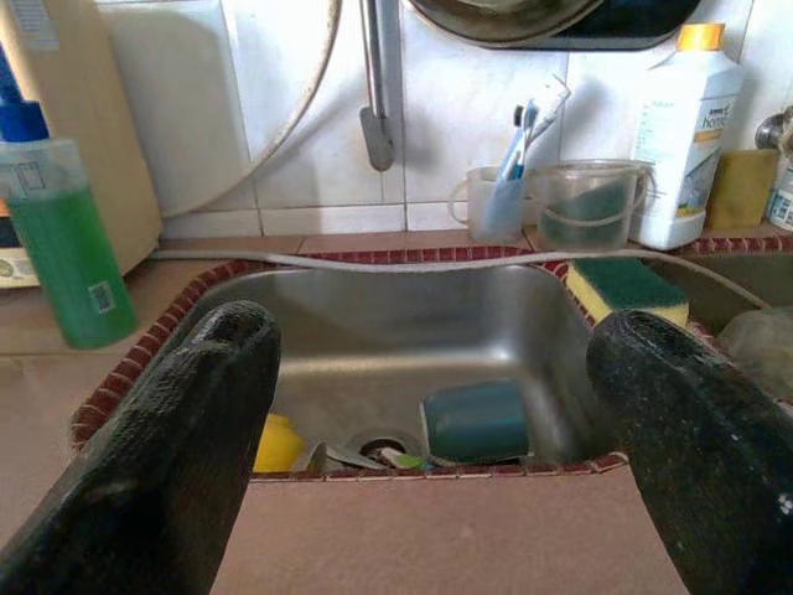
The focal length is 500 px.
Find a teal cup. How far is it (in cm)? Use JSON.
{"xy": [477, 420], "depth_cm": 46.6}
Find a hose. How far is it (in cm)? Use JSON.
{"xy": [373, 267], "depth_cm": 56.6}
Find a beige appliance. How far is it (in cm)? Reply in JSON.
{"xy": [87, 112], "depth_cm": 46.3}
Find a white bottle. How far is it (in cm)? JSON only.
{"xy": [690, 130], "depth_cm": 49.3}
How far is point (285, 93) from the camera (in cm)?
57.0
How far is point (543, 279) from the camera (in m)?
0.543
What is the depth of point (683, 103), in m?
0.490
